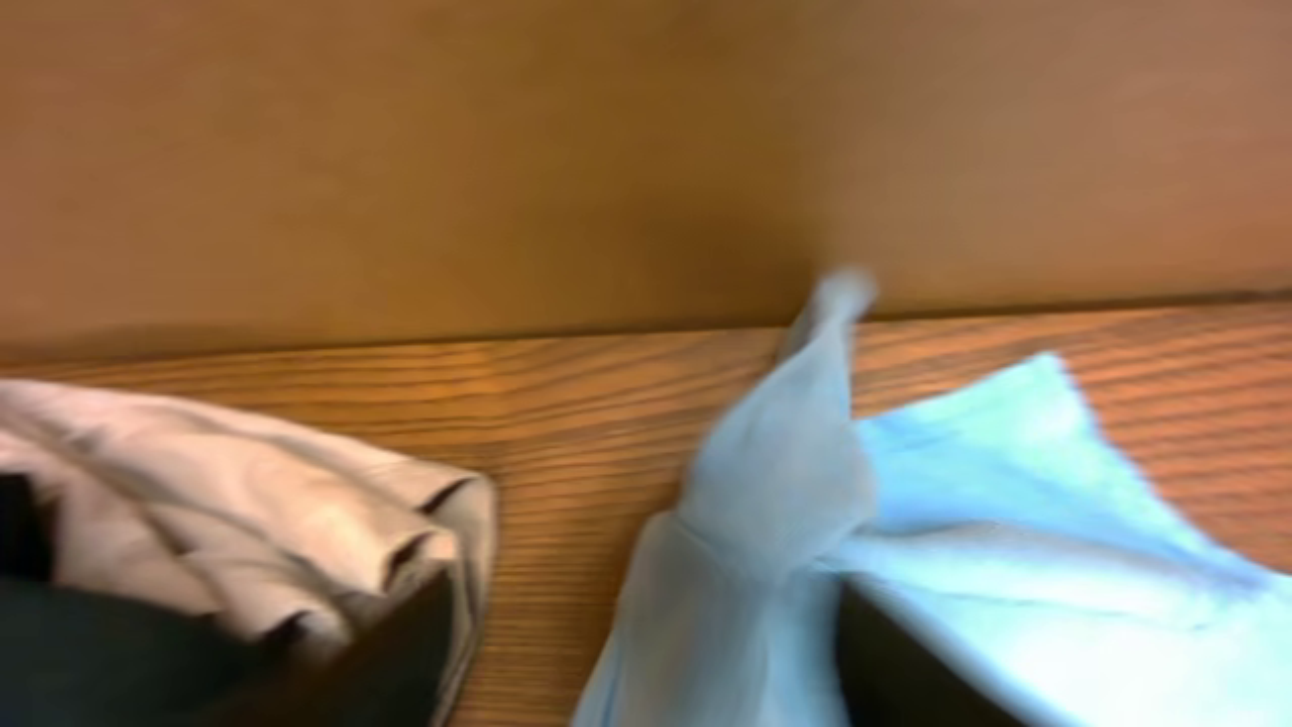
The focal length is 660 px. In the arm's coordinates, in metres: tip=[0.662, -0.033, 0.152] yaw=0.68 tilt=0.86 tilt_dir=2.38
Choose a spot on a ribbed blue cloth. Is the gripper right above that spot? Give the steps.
Ribbed blue cloth: pixel (998, 528)
Going straight down, the gripper lands at: (710, 620)
Offset right in the picture ≈ 0.101 m
Offset up in the picture ≈ 0.029 m
Picture right, in the arm's axes = (cos(yaw), sin(yaw)) = (cos(0.68), sin(0.68)) = (0.778, 0.629)
Picture up, in the arm's axes = (-sin(yaw), cos(yaw)) = (-0.629, 0.778)
Move = offset right × picture right + offset up × picture up = 0.101 × (0.778, 0.629) + 0.029 × (-0.629, 0.778) = (0.060, 0.086) m
Target = tip + move = (0.662, -0.033) + (0.060, 0.086) = (0.722, 0.053) m
Length of the move = √(0.060² + 0.086²) = 0.105 m
Lined up (within 0.02 m)? 0.105 ≥ 0.02, so no
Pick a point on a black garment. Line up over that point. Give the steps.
Black garment: pixel (21, 538)
Going straight down, the gripper lands at: (710, 620)
Offset right in the picture ≈ -0.186 m
Offset up in the picture ≈ 0.018 m
Picture right, in the arm's axes = (cos(yaw), sin(yaw)) = (cos(0.68), sin(0.68)) = (0.778, 0.629)
Picture up, in the arm's axes = (-sin(yaw), cos(yaw)) = (-0.629, 0.778)
Move = offset right × picture right + offset up × picture up = -0.186 × (0.778, 0.629) + 0.018 × (-0.629, 0.778) = (-0.156, -0.103) m
Target = tip + move = (0.662, -0.033) + (-0.156, -0.103) = (0.506, -0.136) m
Length of the move = √((-0.156)² + (-0.103)²) = 0.187 m
Lined up before the move (within 0.02 m)? 0.187 ≥ 0.02, so no
